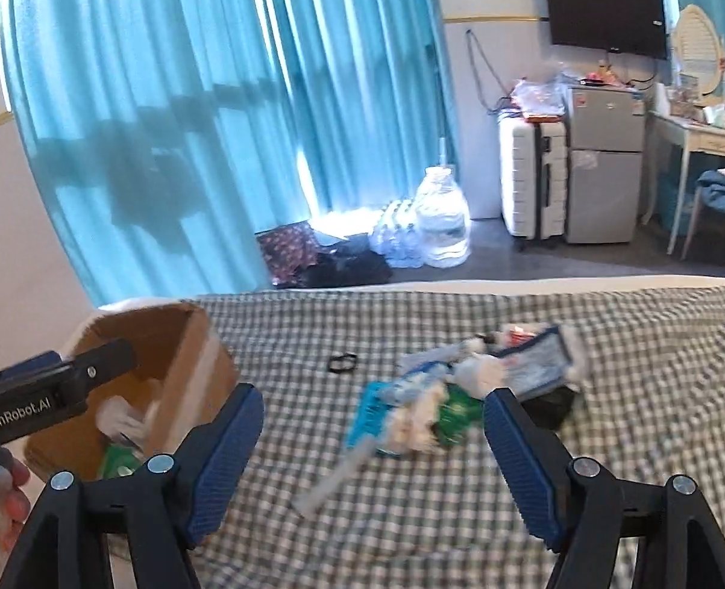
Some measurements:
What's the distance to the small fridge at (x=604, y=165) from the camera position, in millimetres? about 1347 millimetres
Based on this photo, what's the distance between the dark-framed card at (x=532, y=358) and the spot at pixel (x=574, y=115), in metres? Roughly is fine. about 1.42 metres
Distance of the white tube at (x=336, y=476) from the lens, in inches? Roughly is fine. about 15 inches
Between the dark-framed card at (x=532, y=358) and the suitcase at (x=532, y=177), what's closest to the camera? the dark-framed card
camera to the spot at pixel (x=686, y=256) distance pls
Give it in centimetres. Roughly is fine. about 133 centimetres
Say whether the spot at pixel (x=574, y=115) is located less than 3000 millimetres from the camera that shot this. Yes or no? yes
